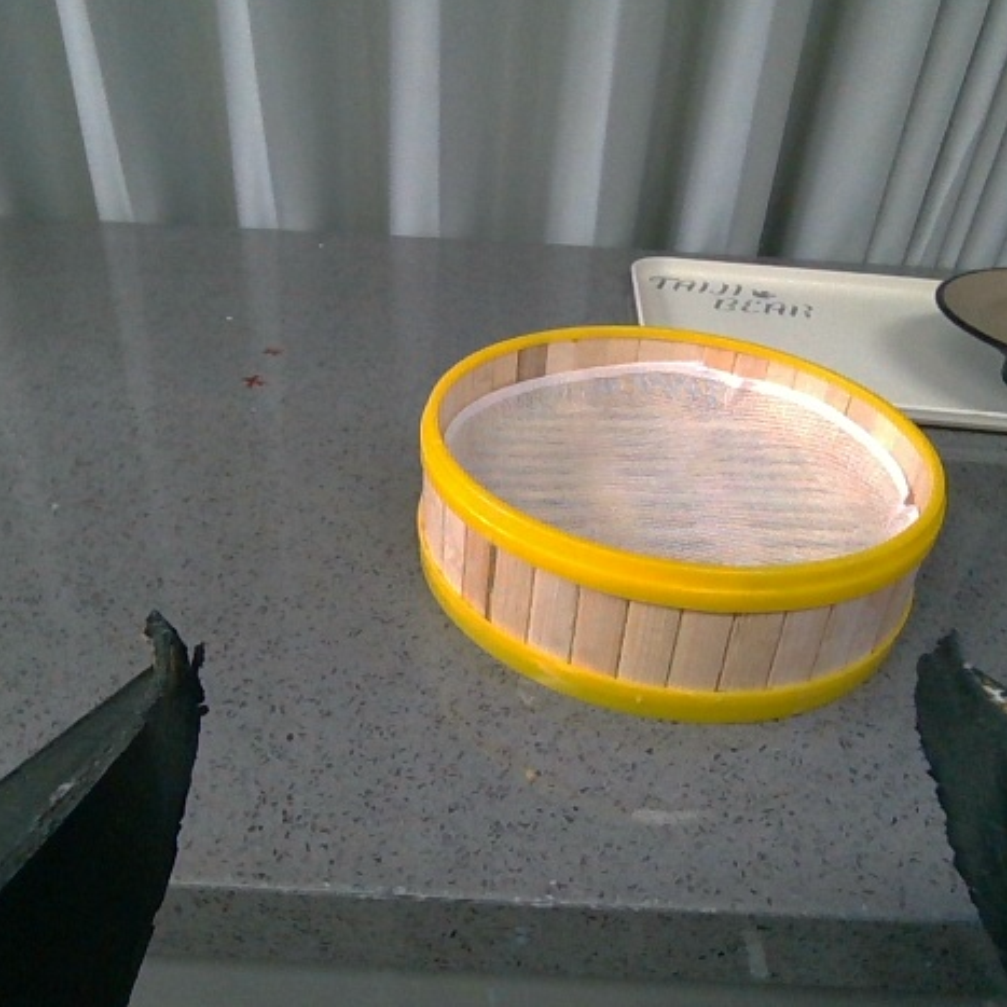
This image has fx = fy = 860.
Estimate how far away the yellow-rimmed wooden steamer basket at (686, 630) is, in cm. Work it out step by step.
True span ≈ 17.7 cm
Edges: (426, 479), (916, 568)
Apparent span = √((916 - 426)² + (568 - 479)²) = 498 px
Depth = focal length · true span / apparent span = 860 · 17.7 / 498 = 30.6 cm
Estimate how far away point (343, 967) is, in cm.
25.2
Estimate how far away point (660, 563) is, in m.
0.28
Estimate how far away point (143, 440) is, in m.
0.46
